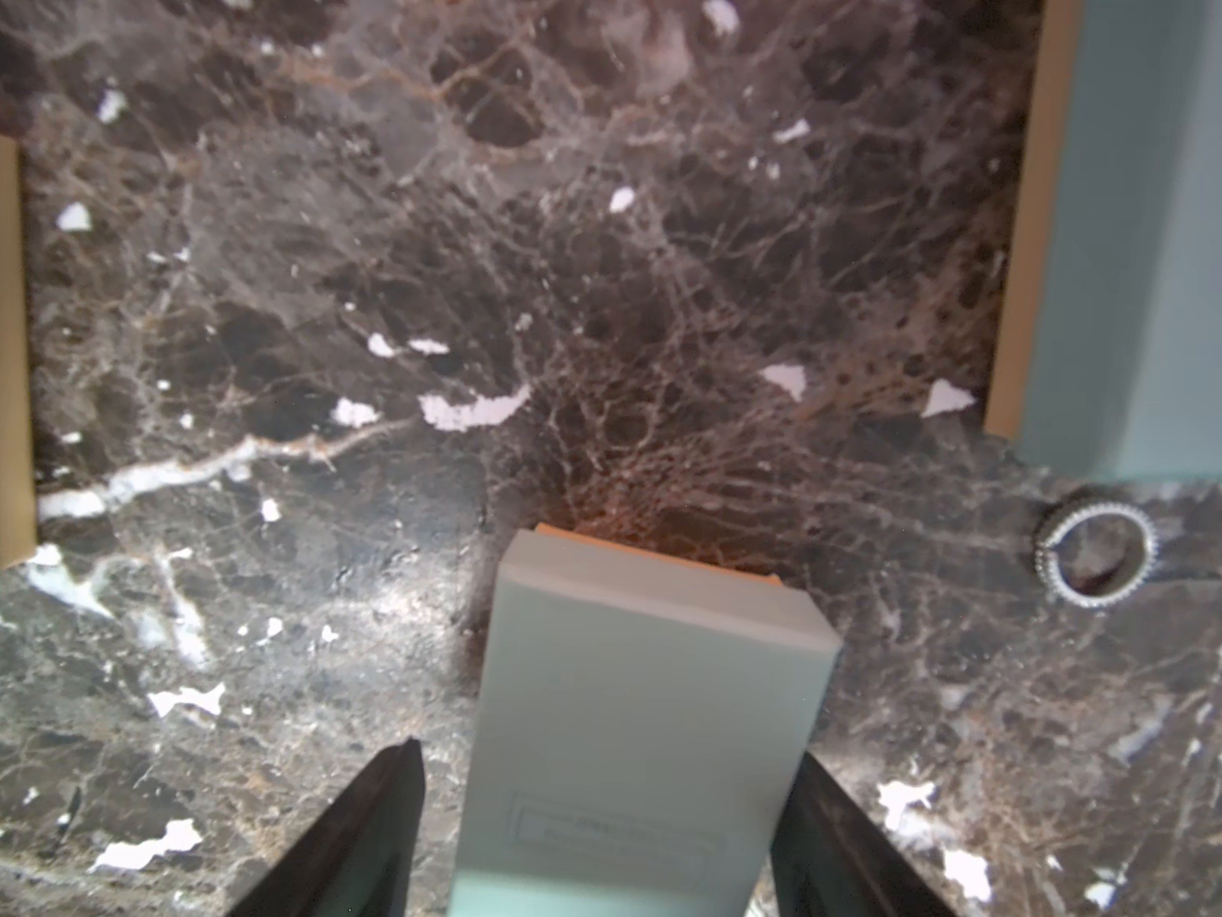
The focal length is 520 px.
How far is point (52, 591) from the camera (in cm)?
11.3
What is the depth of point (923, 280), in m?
0.088
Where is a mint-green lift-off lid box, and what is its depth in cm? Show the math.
Location: (590, 781)
Edge pixels: (478, 720), (796, 770)
Size in pixels = √((796 − 478)² + (770 − 720)²) = 322 px
Real size ≈ 4.7 cm
Depth = focal length × real size ÷ size in pixels = 520 × 4.7 ÷ 322 = 7.6 cm
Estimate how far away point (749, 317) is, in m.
0.091
